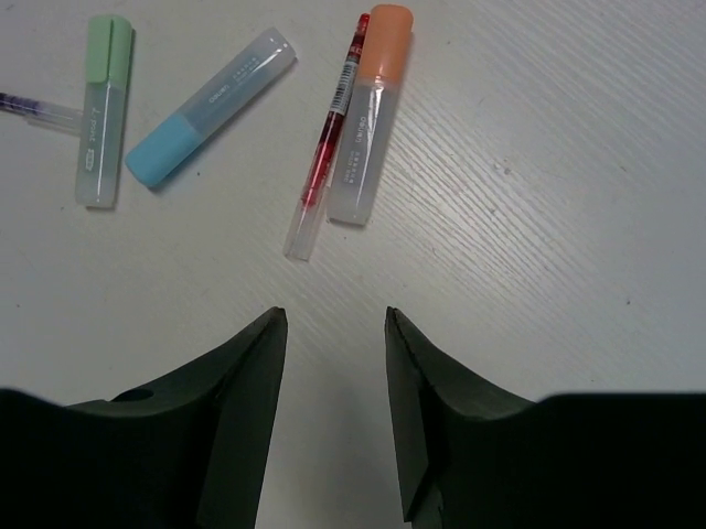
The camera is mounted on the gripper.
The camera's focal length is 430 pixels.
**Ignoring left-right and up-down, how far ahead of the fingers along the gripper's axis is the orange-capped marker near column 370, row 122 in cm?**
12.7

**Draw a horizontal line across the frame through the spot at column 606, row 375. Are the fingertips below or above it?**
above

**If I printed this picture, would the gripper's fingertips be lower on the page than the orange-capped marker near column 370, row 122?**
yes

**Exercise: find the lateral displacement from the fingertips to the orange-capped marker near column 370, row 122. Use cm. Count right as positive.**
+1.4

